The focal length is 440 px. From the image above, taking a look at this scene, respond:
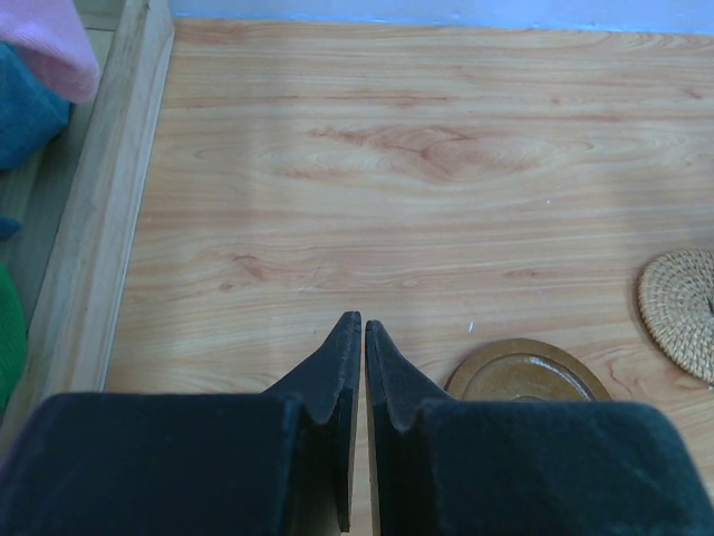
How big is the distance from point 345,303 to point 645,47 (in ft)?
1.37

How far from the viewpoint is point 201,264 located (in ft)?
0.90

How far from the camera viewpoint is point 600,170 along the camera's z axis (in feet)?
1.16

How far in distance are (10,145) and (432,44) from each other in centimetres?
33.4

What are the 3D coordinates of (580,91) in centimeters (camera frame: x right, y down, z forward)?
(19.8, -16.5, 39.3)

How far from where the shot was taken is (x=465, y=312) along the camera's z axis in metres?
0.28

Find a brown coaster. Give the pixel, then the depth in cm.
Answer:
(524, 374), 26.3 cm

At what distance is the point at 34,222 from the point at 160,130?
105 mm

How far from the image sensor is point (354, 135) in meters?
0.34

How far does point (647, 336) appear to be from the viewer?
0.950 feet

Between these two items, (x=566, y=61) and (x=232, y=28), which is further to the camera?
(x=566, y=61)

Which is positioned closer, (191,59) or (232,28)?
(191,59)

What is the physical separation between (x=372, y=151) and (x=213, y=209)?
0.12 meters

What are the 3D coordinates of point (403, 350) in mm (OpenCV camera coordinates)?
(24, 47, 265)

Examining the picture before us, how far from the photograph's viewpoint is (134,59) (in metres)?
0.28

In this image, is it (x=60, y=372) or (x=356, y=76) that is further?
(x=356, y=76)

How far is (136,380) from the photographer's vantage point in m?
0.24

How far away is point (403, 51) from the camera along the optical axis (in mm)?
387
